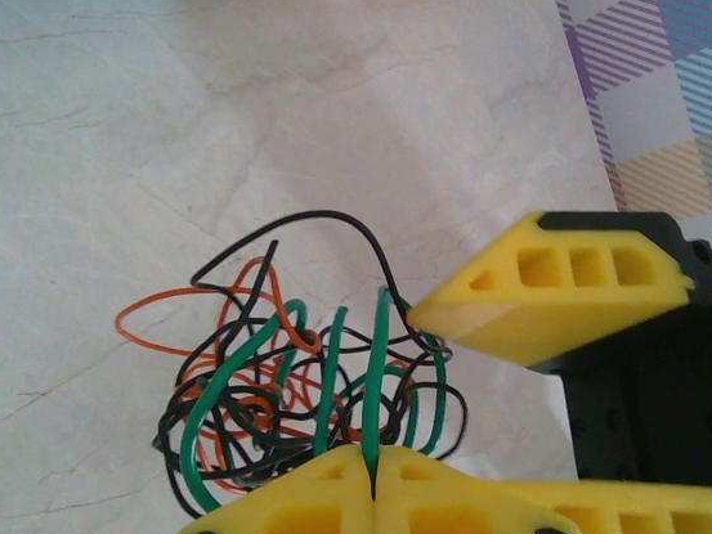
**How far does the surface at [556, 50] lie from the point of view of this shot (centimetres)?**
52.9 centimetres

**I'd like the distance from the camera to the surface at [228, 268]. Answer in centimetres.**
23.4 centimetres

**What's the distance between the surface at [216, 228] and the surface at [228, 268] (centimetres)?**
1.9 centimetres

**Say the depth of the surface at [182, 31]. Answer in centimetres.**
24.2 centimetres

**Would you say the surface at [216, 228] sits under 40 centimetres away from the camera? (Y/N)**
Y

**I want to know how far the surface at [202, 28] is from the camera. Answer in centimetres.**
25.0 centimetres

